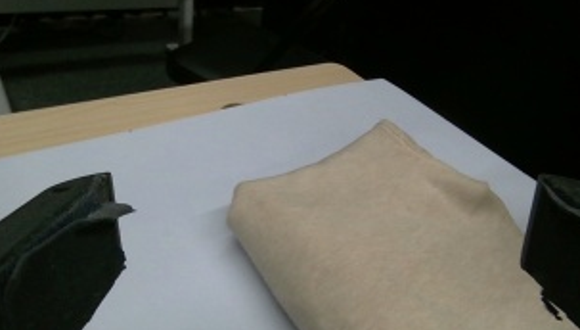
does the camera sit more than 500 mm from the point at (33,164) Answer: nope
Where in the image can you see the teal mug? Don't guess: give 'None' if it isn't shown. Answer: None
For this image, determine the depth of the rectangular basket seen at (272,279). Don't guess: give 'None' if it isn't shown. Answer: None
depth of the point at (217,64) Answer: Maybe 1059 mm.
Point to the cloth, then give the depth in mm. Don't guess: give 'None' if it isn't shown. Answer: (406,265), 291 mm
